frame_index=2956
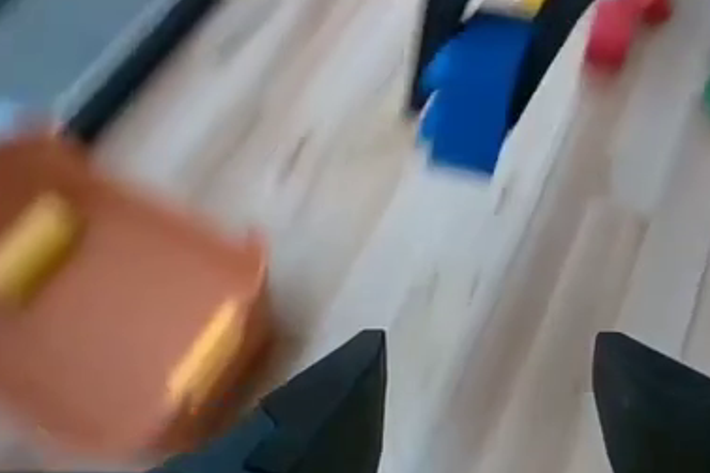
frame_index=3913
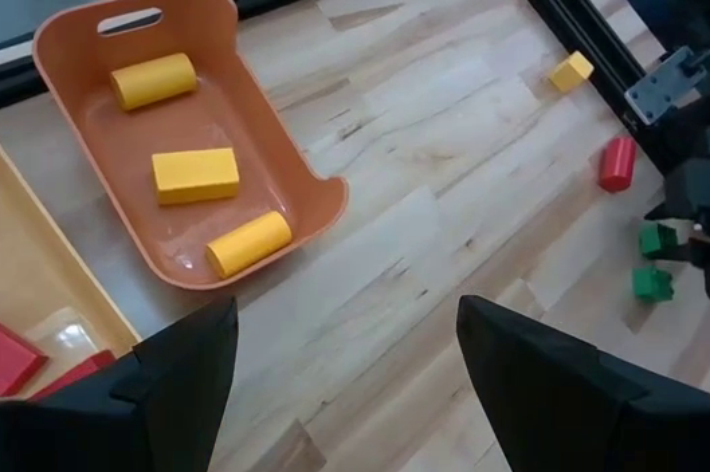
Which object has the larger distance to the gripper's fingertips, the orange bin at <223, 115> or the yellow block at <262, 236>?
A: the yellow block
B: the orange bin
B

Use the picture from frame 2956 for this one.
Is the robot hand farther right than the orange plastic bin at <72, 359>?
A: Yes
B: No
A

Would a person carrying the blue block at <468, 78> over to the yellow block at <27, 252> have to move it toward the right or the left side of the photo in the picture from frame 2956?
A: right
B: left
B

